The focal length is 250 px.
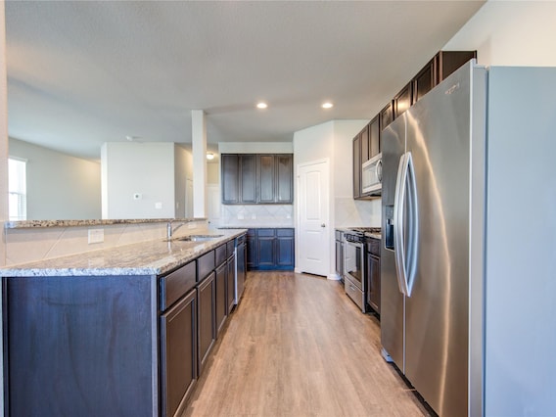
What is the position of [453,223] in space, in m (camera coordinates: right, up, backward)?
(0.80, -0.07, -1.17)

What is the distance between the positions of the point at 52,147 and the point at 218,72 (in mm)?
5823

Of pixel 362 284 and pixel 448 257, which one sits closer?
pixel 448 257

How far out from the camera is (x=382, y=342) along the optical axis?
1.98 metres

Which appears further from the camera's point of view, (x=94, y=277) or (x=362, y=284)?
(x=362, y=284)

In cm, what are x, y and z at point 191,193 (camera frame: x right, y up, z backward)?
(-243, 42, -709)

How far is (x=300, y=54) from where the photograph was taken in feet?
8.18

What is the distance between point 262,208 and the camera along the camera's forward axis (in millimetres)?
5646

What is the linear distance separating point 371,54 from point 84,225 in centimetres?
282

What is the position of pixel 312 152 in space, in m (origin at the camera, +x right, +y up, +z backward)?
(0.64, 1.04, -4.72)

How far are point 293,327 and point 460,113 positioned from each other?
222cm

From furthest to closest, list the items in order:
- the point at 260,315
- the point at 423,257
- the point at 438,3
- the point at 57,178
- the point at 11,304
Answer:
the point at 57,178 > the point at 260,315 > the point at 438,3 > the point at 423,257 > the point at 11,304

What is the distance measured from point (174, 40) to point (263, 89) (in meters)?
1.20

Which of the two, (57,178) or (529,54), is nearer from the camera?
(529,54)

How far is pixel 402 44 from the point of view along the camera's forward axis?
2358mm

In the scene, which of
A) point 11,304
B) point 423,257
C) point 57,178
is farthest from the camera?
point 57,178

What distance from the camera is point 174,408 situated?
1.21 metres

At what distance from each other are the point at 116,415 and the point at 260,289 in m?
2.79

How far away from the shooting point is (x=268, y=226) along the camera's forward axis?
5.21 meters

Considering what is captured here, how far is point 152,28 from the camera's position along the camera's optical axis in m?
2.16

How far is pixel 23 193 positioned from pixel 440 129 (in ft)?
25.9

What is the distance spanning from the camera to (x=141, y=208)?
19.3 feet

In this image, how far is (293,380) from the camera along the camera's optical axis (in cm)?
173
